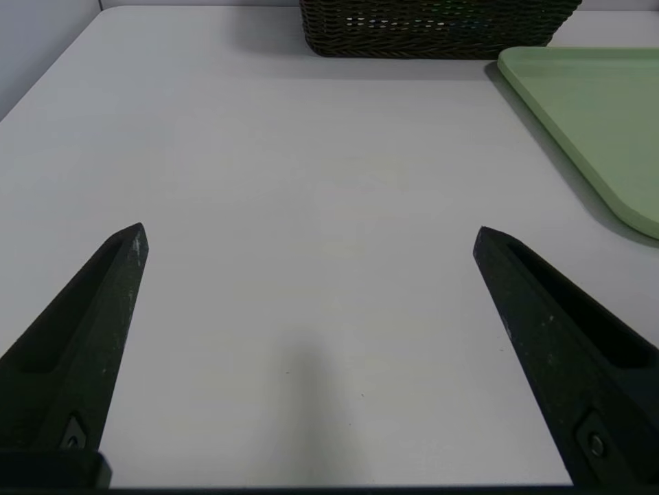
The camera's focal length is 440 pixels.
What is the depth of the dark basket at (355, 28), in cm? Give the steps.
Physical span ≈ 23.7 cm
Edge pixels: (304, 29), (557, 29)
Apparent span = 557 − 304 = 253 px
Distance = focal length × physical span ÷ apparent span = 440 × 23.7 ÷ 253 = 41.2 cm
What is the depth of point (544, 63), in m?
0.414
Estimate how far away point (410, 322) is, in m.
0.211
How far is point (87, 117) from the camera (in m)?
0.352
